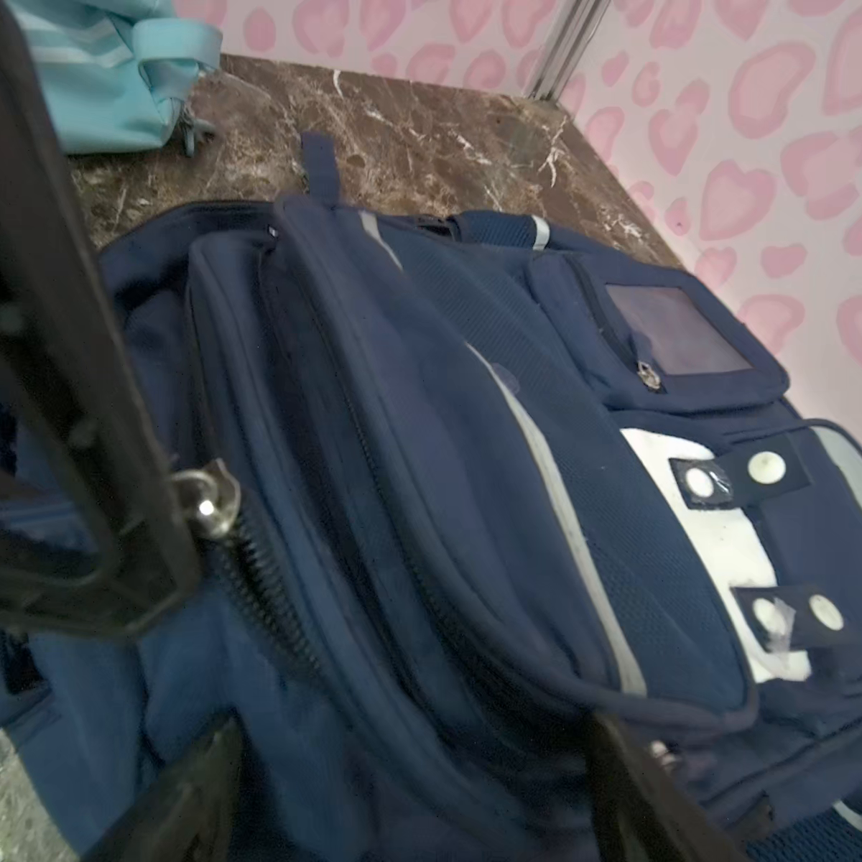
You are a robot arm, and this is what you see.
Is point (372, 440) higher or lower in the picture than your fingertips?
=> Higher.
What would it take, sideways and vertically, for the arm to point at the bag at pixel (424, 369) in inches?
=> Right 0.3 inches, then up 1.5 inches.
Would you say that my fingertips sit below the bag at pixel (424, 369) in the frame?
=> Yes.
